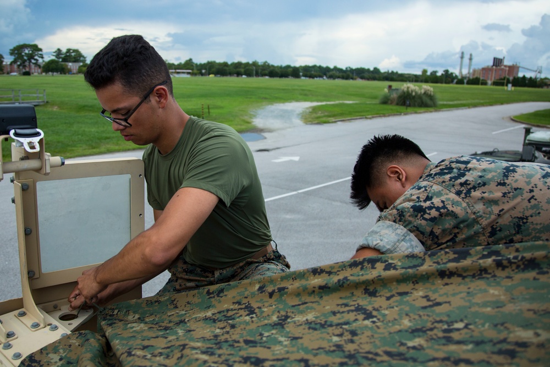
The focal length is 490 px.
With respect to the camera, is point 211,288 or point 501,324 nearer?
point 501,324

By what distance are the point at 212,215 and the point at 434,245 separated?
105 centimetres

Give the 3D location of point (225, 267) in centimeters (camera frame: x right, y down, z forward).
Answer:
(-25, 43, 249)

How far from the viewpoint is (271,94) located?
40.0 m

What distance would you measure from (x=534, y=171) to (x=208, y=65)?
6327 cm

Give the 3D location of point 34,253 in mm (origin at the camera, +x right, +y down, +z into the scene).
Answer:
(-1069, 313, 2168)

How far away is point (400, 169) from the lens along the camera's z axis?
7.57 ft

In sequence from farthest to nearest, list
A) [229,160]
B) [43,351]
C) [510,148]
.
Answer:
[510,148]
[229,160]
[43,351]

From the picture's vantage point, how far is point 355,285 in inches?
62.4

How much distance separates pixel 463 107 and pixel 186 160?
34.9 metres

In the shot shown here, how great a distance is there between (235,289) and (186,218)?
33 cm

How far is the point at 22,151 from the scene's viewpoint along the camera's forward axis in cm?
195

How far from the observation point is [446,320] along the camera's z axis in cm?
133

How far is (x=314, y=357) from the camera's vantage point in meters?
1.32

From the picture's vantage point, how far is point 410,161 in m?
2.36

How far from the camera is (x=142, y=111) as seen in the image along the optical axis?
87.4 inches

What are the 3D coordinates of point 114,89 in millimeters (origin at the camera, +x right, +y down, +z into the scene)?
(-711, -417, 2160)

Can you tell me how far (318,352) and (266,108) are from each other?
1062 inches

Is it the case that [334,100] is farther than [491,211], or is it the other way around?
[334,100]

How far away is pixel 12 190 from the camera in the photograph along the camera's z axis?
299 inches

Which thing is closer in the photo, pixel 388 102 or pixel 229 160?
pixel 229 160

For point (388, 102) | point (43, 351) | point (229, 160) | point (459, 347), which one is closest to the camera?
point (459, 347)

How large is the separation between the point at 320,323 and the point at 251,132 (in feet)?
53.3
